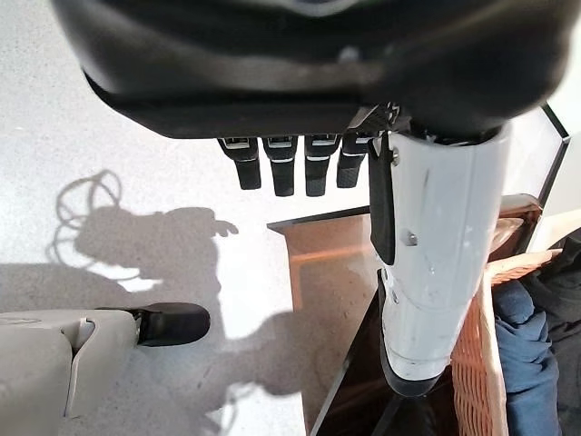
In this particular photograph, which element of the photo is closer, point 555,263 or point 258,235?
point 555,263

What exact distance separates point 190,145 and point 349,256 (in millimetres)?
400

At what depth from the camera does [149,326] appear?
1.394 ft

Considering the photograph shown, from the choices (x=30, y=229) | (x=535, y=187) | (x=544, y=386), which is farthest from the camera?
(x=535, y=187)

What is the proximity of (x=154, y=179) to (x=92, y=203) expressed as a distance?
0.10 metres

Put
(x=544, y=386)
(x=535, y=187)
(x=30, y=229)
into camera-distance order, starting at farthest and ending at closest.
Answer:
(x=535, y=187)
(x=30, y=229)
(x=544, y=386)

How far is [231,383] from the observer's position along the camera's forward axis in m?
0.50

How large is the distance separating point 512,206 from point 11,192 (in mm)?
717

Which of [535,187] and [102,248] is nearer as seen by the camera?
[102,248]

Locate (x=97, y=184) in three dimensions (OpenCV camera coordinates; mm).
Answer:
(-334, -47, 489)

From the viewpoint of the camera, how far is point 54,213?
455 millimetres

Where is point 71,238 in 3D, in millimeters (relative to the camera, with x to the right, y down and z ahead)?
(-352, 39, 456)

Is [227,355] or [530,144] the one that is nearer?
[227,355]

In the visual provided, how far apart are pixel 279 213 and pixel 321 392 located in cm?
35.0

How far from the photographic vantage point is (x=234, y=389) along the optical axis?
495mm

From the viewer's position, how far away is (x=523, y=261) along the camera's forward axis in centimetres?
29.2

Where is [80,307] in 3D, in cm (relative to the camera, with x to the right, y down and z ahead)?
(-32.7, 14.1, 44.0)

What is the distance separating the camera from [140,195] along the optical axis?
0.51m

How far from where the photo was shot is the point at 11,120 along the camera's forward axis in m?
0.46

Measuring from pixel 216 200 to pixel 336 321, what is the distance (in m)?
0.34

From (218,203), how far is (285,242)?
15.3cm

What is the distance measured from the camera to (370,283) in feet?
2.12

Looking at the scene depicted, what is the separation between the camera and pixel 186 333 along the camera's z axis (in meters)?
0.45
